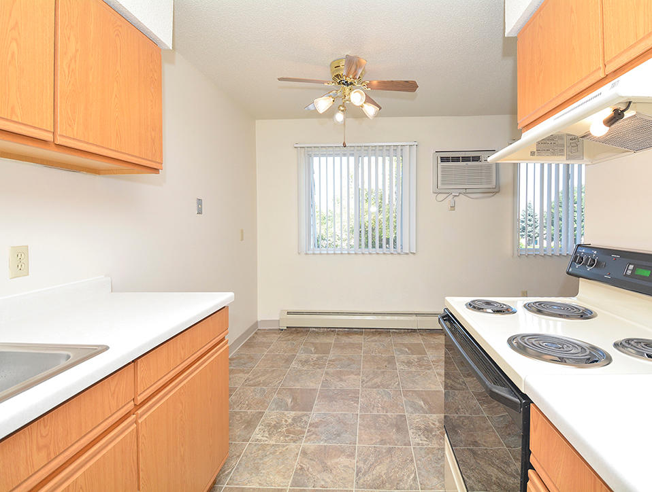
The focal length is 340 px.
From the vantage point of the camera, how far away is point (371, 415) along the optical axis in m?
2.31

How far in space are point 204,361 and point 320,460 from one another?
926mm

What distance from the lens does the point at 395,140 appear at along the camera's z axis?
4.23 metres

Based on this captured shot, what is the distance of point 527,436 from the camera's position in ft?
2.68

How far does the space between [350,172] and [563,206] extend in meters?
2.54

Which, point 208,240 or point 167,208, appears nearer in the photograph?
point 167,208

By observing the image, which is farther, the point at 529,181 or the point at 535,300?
the point at 529,181

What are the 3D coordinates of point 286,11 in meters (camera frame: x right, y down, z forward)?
(-0.24, -1.44, 2.09)

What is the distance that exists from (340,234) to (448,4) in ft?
8.87

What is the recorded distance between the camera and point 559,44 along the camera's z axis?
131 centimetres

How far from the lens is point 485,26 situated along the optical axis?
227 centimetres

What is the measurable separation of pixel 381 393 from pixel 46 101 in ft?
8.46

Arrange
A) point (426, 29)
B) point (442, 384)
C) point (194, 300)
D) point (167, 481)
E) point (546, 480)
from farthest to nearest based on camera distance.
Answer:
point (442, 384) > point (426, 29) > point (194, 300) > point (167, 481) > point (546, 480)

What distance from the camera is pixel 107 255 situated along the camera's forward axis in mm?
1872

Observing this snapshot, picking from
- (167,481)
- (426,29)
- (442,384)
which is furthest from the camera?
(442,384)

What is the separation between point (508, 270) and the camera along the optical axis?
13.8 ft

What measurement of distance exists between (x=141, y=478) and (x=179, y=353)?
1.28 feet

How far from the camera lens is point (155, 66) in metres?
1.62

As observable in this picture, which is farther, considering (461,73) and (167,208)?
(461,73)

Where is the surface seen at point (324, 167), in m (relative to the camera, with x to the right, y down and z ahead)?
(-0.01, -1.00, 4.30)

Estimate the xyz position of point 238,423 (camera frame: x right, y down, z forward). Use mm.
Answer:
(-572, 1164, 2221)

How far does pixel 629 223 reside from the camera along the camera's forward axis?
1.43 m

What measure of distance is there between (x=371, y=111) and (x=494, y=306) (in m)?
1.90
